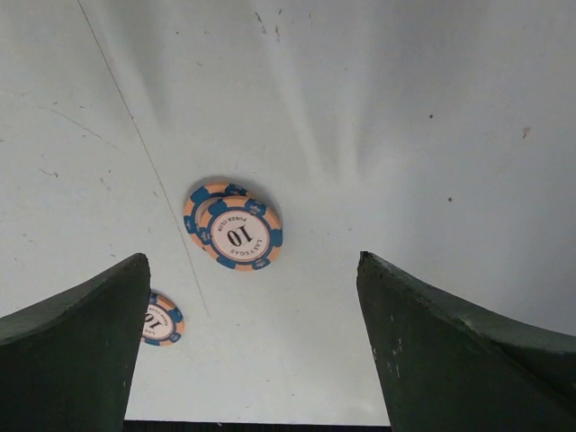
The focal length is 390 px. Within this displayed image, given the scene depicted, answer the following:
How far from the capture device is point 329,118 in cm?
15.6

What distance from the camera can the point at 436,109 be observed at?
5.92 inches

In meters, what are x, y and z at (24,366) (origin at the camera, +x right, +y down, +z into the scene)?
(-0.046, 0.027, 0.064)

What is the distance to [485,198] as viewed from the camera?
165 millimetres

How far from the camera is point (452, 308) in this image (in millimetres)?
95

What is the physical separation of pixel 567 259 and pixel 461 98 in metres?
0.09

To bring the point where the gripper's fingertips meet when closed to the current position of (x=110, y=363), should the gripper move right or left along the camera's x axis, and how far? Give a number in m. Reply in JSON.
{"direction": "left", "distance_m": 0.036}

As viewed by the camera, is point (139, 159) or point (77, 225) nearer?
point (139, 159)

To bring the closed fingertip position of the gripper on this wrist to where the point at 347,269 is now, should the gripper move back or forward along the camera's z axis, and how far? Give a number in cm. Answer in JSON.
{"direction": "forward", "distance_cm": 4.1}

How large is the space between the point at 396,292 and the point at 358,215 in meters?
0.07

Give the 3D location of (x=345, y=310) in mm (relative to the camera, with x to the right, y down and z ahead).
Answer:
(29, 48, 202)

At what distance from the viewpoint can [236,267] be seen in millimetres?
192

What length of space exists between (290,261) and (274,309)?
0.108 feet

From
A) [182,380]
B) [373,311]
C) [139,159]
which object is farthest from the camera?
[182,380]

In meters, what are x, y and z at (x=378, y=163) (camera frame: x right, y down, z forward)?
(0.037, -0.022, 0.163)

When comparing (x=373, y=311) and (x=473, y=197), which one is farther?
(x=473, y=197)

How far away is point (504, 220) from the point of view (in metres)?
0.17

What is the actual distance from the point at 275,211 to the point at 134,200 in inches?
2.79

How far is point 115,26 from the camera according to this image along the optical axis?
0.487 ft

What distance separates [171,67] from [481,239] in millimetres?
150

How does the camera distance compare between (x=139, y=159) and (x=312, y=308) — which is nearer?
(x=139, y=159)

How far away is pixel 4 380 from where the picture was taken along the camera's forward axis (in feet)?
0.19

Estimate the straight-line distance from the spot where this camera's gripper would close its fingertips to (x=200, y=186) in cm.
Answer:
5.1

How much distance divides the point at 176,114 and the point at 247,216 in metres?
0.05

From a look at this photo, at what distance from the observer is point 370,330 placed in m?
0.14

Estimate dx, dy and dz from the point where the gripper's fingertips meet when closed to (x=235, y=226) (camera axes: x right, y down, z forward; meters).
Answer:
(-0.011, -0.013, 0.032)

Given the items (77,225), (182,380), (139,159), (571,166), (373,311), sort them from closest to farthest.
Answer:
(373,311) → (571,166) → (139,159) → (77,225) → (182,380)
